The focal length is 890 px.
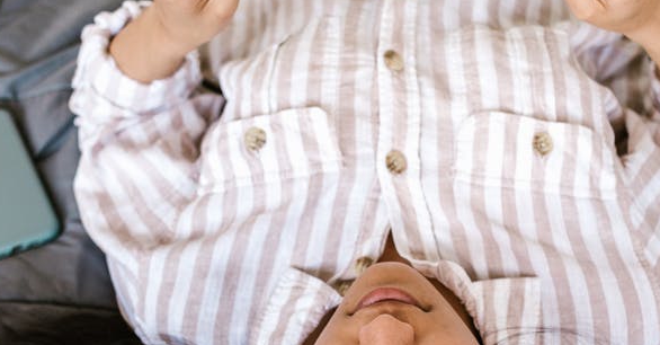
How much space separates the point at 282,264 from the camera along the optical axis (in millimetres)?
1036

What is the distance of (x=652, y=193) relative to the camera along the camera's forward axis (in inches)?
40.0

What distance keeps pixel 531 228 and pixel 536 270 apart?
5 cm

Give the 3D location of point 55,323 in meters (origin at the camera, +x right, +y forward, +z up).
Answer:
(-0.32, 1.09, -0.18)

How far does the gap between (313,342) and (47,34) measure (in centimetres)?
62

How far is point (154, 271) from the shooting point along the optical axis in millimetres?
1030

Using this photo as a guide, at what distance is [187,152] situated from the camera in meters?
1.17

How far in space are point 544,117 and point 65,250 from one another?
2.01 feet

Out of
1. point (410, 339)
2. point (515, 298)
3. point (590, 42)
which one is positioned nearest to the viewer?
point (410, 339)

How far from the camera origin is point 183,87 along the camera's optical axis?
1.16 m

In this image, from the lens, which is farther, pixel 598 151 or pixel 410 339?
pixel 598 151

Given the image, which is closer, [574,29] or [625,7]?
[625,7]

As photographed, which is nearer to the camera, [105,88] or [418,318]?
[418,318]

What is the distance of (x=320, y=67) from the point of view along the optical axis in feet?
3.58

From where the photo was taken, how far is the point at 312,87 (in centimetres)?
108

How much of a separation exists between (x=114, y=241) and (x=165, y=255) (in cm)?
7

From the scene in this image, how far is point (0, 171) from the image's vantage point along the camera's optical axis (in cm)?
119

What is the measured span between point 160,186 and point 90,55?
18 cm

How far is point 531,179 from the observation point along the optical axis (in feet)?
3.35

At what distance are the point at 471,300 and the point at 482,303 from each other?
1 centimetres

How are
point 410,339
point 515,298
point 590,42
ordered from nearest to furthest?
1. point 410,339
2. point 515,298
3. point 590,42

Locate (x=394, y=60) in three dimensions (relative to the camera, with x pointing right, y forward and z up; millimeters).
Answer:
(79, 1086, 134)

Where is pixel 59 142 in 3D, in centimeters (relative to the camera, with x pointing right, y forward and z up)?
(-36, 125, 4)
